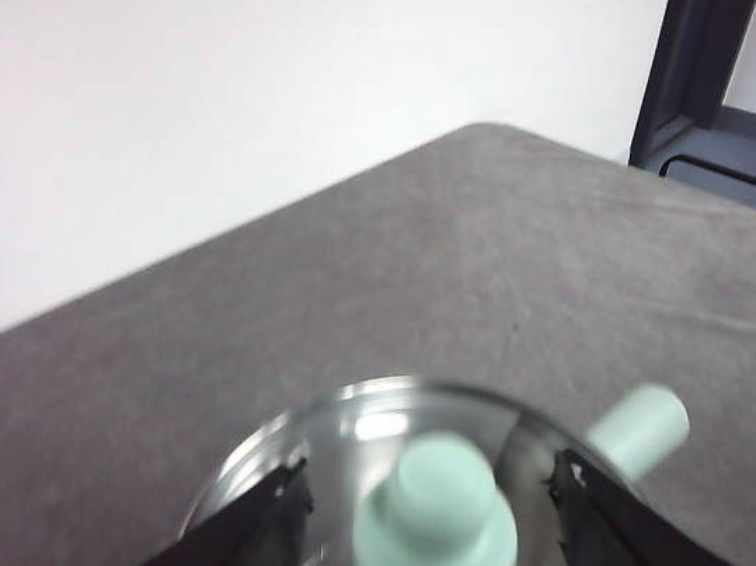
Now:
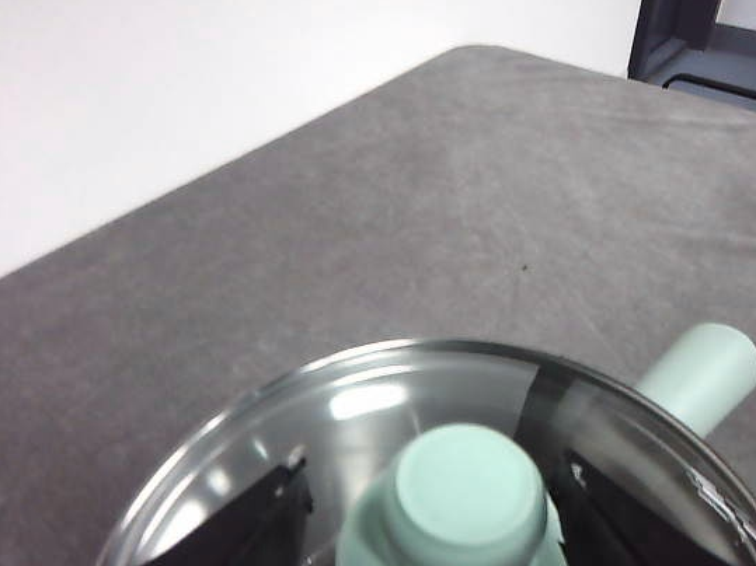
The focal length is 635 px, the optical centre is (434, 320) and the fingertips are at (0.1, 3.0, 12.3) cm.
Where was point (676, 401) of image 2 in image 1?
[615, 448]
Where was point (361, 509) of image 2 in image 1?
[371, 496]
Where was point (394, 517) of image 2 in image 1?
[396, 498]
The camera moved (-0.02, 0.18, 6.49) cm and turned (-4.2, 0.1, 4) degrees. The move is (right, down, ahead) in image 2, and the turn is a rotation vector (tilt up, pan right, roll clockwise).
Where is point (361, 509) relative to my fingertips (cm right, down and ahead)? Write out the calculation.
Same point in image 1: (371, 496)
Lens distortion: small
Without the rotation = (371, 496) rotated by (4.2, -0.1, -4) degrees = (382, 451)
Parallax in y = 451 - 509 = -58 px
Pixels from centre = 451 - 320 = 131 px
Depth = (focal length * move down - pixels from centre * move ahead) / parallax = (635 * 0.18 - 131 * 6.49) / (-58) = (114.3 - 850.19) / (-58) = -735.89 / (-58) = 12.7 cm
Right of the camera = (x - centre x) * depth / focal length = (361 - 434) * 12.7 / 635 = -1.5 cm
Down from the camera = (y - centre y) * depth / focal length = (509 - 320) * 12.7 / 635 = 3.8 cm
From the fingertips = (right, down, depth) - fingertips = (-1.5, 3.8, 12.7) - (0.1, 3.0, 12.3) = (-1.6, 0.8, 0.4) cm
Is that point where the fingertips would close? yes
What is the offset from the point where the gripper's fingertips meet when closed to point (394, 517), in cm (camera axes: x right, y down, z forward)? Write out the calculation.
Same point in image 1: (396, 498)
Lens distortion: small
Without the rotation = (396, 498) rotated by (4.2, -0.1, -4) degrees = (406, 451)
Parallax in y = 451 - 517 = -66 px
Pixels from centre = 451 - 320 = 131 px
Depth = (focal length * move down - pixels from centre * move ahead) / parallax = (635 * 0.18 - 131 * 6.49) / (-66) = (114.3 - 850.19) / (-66) = -735.89 / (-66) = 11.1 cm
Right of the camera = (x - centre x) * depth / focal length = (394 - 434) * 11.1 / 635 = -0.7 cm
Down from the camera = (y - centre y) * depth / focal length = (517 - 320) * 11.1 / 635 = 3.4 cm
From the fingertips = (right, down, depth) - fingertips = (-0.7, 3.4, 11.1) - (0.1, 3.0, 12.3) = (-0.8, 0.4, -1.2) cm
Is that point where the fingertips would close? yes
